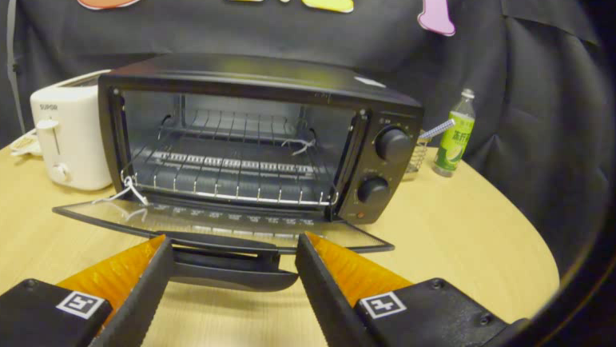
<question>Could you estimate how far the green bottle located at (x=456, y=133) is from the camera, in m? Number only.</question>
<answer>0.46</answer>
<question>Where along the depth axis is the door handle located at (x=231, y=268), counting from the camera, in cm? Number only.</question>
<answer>14</answer>
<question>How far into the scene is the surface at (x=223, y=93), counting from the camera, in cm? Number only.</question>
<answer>20</answer>
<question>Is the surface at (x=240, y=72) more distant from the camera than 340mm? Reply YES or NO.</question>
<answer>NO.</answer>
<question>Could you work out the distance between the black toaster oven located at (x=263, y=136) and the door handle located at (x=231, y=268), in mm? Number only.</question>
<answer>301</answer>
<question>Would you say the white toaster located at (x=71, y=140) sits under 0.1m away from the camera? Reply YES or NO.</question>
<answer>NO.</answer>
